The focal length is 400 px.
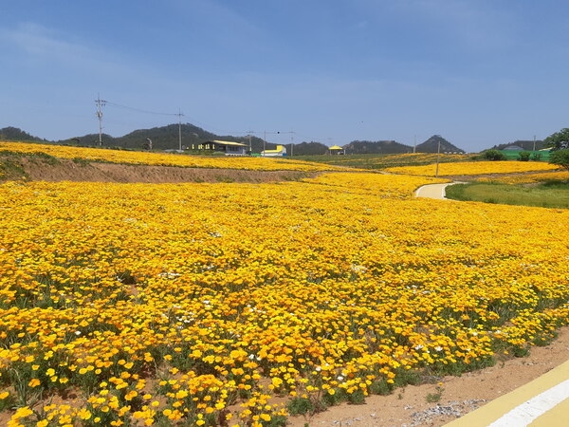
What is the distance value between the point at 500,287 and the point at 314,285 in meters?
4.75

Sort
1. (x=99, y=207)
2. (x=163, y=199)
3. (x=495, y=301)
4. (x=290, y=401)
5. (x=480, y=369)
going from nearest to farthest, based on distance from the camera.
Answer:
(x=290, y=401)
(x=480, y=369)
(x=495, y=301)
(x=99, y=207)
(x=163, y=199)

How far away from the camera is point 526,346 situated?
711cm

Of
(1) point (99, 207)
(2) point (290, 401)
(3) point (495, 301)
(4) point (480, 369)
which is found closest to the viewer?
(2) point (290, 401)

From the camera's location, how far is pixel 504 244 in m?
15.1

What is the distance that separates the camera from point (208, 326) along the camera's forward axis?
660 cm

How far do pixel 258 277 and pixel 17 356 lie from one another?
207 inches

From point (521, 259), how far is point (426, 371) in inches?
343

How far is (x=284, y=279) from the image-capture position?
920 cm

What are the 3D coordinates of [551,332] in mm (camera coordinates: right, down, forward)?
(5262, 2346, 7789)

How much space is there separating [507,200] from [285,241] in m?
30.1

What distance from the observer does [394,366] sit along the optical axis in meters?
5.75

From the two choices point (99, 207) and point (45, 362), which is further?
point (99, 207)

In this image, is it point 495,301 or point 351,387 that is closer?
point 351,387

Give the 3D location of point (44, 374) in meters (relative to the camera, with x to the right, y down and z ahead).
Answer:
(-3.06, 2.05, 5.04)

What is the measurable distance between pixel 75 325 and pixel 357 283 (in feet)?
19.7

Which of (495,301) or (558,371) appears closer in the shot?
(558,371)

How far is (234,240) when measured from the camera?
1238cm

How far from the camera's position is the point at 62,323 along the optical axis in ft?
20.5

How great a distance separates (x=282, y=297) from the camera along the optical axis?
26.1ft

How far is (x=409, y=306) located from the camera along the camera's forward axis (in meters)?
8.12

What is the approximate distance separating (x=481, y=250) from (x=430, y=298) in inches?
242

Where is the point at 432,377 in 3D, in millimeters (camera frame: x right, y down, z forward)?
(2208, 2434, 5879)
